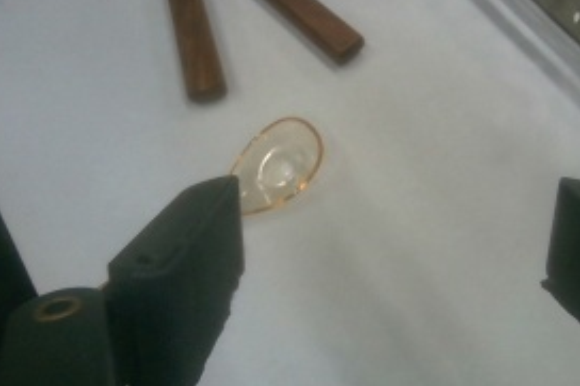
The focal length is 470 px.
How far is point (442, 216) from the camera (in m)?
0.183
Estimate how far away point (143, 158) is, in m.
0.183
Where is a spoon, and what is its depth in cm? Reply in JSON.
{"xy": [280, 158], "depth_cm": 18.8}
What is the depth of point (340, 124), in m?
0.196
